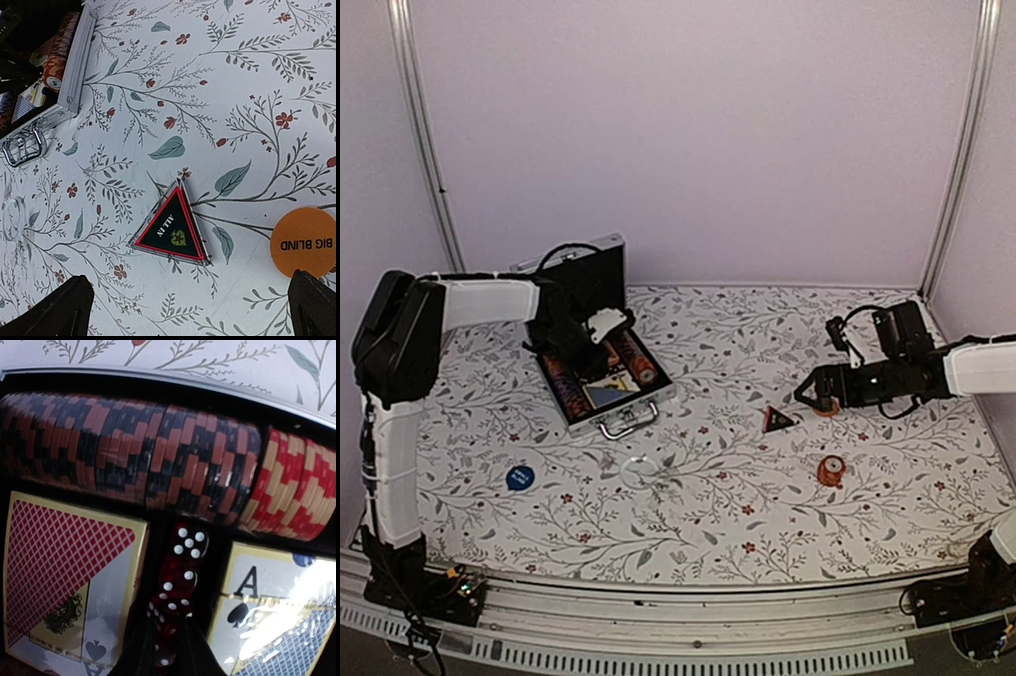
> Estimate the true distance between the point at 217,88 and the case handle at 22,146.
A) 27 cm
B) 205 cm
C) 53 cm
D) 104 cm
A) 27 cm
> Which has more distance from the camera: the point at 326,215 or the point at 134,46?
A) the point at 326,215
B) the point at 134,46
B) the point at 134,46
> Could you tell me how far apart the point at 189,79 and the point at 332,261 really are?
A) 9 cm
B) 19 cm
B) 19 cm
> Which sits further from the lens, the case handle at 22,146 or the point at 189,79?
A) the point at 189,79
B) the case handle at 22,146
B) the case handle at 22,146
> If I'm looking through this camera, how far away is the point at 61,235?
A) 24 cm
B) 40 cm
A) 24 cm
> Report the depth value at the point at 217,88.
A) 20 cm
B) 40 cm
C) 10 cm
A) 20 cm
